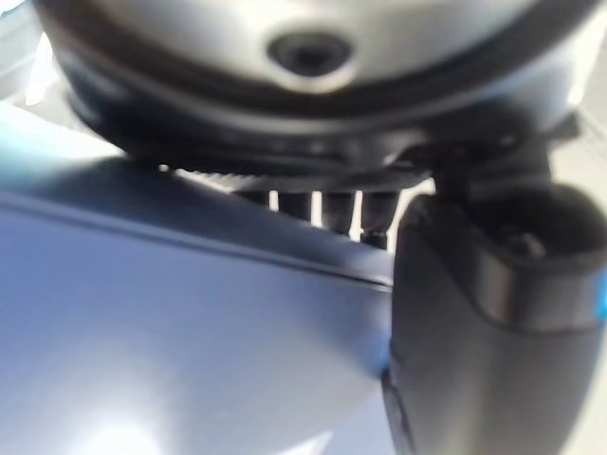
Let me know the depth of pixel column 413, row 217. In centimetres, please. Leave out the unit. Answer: 5.9
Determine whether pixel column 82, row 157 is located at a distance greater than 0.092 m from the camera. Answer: No
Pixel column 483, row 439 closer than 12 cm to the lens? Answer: Yes
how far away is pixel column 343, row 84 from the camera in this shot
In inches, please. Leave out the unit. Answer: 1.9
